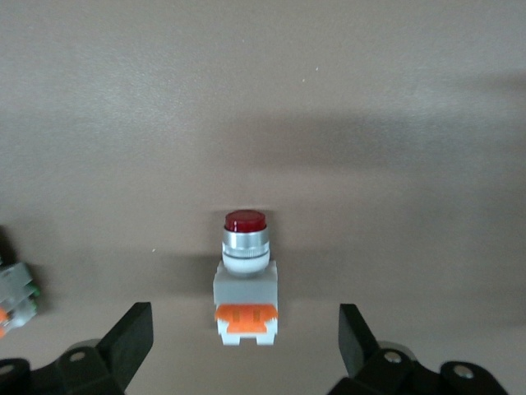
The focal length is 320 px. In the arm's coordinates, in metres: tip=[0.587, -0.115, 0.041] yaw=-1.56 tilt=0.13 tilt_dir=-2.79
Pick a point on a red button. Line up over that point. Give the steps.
Red button: pixel (245, 279)
Going straight down, the gripper lands at: (246, 302)
Gap right in the image: about 0.000 m
Gap up in the image: about 0.013 m
Image right, in the arm's axes = (cos(yaw), sin(yaw)) = (cos(-1.56), sin(-1.56)) = (0.011, -1.000)
Image up, in the arm's axes = (-sin(yaw), cos(yaw)) = (1.000, 0.011)
Move = gap right * image right + gap up * image up = 0.000 * (0.011, -1.000) + 0.013 * (1.000, 0.011) = (0.013, 0.000) m
Target = tip + move = (0.587, -0.115) + (0.013, 0.000) = (0.600, -0.115) m
Distance to move = sqrt(0.013^2 + 0.000^2) = 0.013 m
Lined up to begin with (within 0.02 m)? 0.013 < 0.02, so yes
